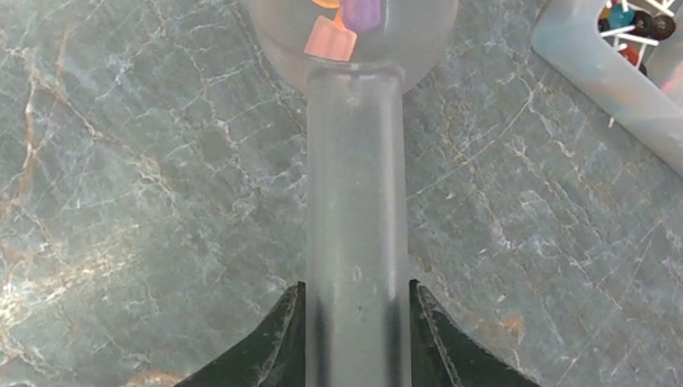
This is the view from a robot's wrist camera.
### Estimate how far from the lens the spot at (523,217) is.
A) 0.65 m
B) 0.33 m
B

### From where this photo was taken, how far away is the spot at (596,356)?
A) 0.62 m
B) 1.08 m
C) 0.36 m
C

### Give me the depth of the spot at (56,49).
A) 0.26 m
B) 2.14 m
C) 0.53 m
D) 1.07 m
A

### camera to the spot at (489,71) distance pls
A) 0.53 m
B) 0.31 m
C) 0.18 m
B

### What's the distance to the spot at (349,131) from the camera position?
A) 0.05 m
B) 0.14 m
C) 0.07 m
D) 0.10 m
B

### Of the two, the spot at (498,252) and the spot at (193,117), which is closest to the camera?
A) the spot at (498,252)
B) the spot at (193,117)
B

